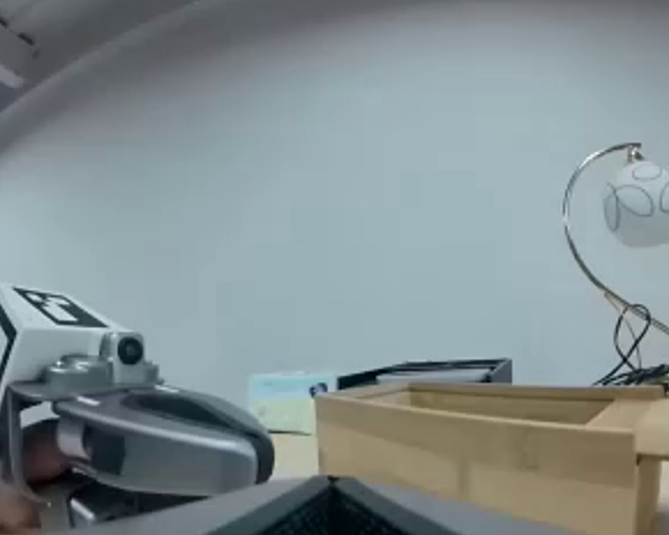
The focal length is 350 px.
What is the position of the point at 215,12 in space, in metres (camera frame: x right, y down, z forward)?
(-0.623, -1.386, 1.642)

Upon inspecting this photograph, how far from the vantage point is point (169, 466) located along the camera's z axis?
126 millimetres

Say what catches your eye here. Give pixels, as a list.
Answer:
- box (515, 450)

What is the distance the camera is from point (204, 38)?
1605 millimetres

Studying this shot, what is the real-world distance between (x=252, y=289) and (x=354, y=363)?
0.455 meters

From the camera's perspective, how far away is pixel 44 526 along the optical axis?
0.136 meters

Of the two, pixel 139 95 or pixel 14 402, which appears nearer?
pixel 14 402

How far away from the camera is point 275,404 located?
1.578 ft

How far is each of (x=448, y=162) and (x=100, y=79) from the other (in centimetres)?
198.6

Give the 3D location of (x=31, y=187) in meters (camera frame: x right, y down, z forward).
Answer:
(-1.779, -0.523, 1.676)

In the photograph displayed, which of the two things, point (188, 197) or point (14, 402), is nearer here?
point (14, 402)

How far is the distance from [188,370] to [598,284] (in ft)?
4.290

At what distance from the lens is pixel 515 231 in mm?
1109

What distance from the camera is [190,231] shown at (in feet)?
4.446

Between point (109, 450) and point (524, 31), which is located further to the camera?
point (524, 31)

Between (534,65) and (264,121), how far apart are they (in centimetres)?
111.7

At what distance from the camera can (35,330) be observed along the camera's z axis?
0.147 metres

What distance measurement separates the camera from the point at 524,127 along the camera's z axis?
46.42 inches
